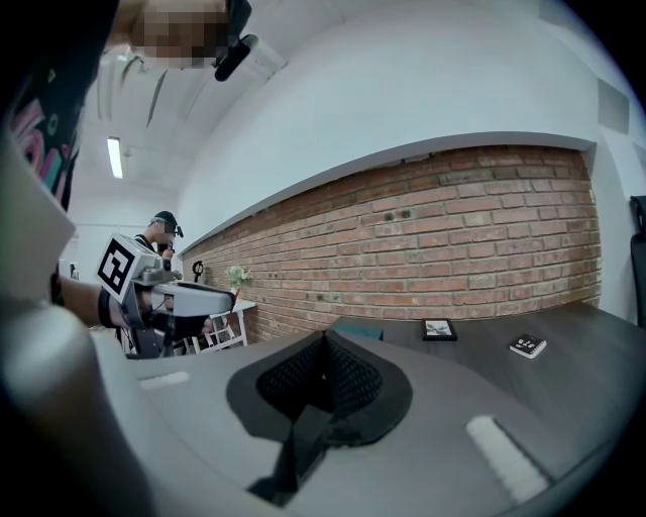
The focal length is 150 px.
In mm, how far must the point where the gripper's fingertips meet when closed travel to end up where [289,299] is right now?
863

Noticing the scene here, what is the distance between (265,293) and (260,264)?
0.214m

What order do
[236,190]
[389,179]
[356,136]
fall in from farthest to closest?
1. [236,190]
2. [389,179]
3. [356,136]

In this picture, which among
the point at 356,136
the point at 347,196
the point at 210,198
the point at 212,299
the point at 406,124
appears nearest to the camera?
the point at 212,299

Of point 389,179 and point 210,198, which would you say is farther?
point 210,198

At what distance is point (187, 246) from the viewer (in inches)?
79.53

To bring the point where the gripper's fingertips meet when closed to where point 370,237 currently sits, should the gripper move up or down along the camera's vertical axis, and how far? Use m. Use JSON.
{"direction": "up", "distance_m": 0.133}

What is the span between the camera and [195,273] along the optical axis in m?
1.666

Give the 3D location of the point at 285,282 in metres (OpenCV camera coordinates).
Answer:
(-0.250, 0.164, 0.927)

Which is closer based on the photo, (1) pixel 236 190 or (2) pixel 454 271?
(2) pixel 454 271

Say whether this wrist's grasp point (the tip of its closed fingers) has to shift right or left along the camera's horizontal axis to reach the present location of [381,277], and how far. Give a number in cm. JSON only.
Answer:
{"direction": "right", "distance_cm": 24.7}

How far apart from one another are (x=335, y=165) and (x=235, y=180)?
0.873m

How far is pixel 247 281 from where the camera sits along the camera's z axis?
115.9cm

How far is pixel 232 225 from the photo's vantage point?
128.2 centimetres

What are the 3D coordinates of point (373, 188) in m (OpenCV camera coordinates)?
(0.216, -0.301, 0.626)

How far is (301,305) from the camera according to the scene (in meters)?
0.865

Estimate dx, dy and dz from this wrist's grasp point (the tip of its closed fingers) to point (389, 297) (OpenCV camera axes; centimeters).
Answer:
(28.0, 12.4, 50.4)

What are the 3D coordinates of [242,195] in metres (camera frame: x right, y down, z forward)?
(-0.571, -0.421, 0.940)

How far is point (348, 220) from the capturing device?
0.698m

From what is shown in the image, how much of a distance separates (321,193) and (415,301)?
679 mm

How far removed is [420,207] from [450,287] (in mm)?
334

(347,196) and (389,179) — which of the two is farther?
(347,196)

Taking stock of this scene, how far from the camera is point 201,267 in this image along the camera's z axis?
5.804 ft

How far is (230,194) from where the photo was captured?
1044 mm

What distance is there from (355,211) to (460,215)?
437 millimetres

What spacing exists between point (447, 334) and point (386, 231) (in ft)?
1.467

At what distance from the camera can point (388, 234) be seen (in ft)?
1.994
